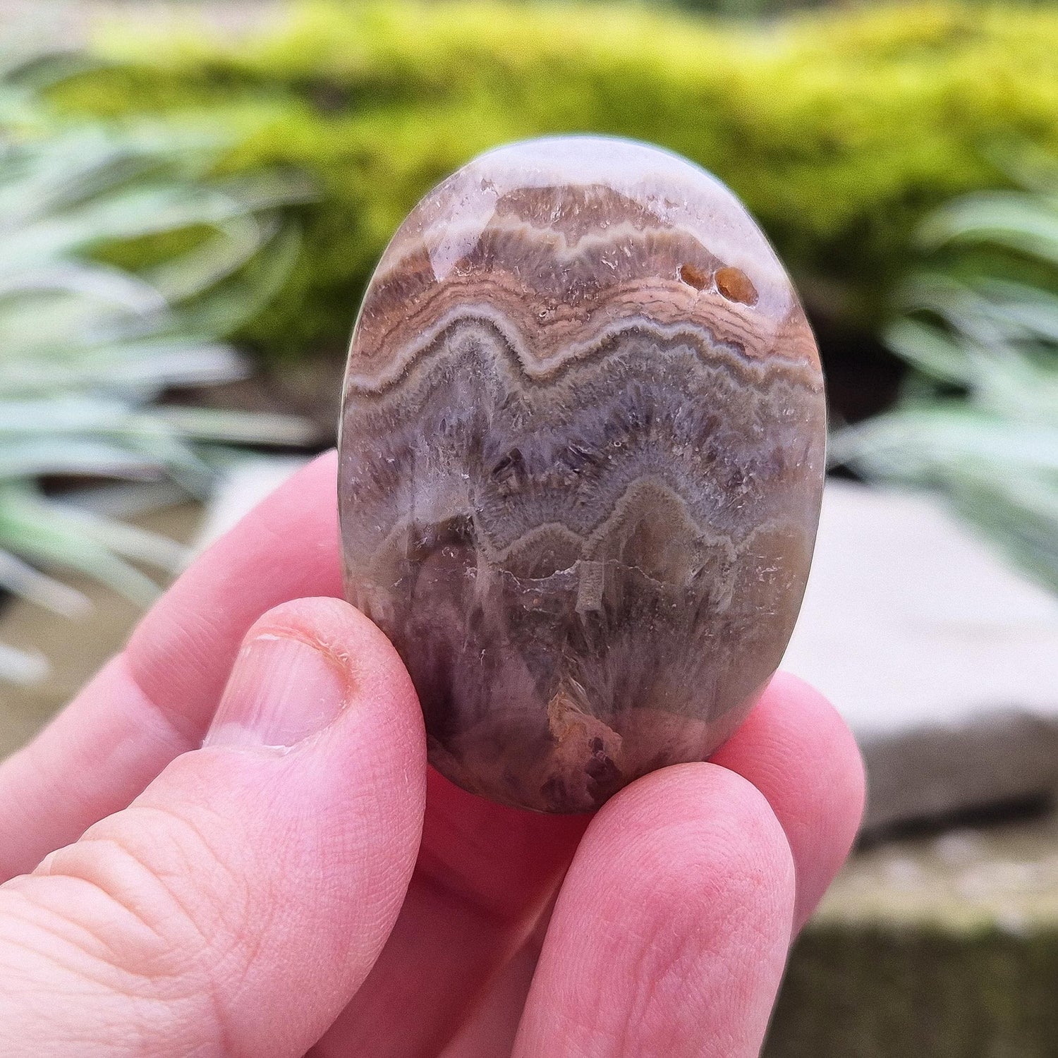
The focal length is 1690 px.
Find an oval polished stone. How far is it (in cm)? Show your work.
Pixel: (582, 465)
Opposite edges: (577, 808), (587, 142)
Span in the image = √((587 - 577)² + (808 - 142)²) = 666 px
Physical span ≈ 5.8 cm
Depth = focal length · physical span / span in the image = 1690 · 5.8 / 666 = 14.7 cm
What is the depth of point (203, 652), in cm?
17.9
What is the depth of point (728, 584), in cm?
14.8
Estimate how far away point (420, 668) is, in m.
0.15
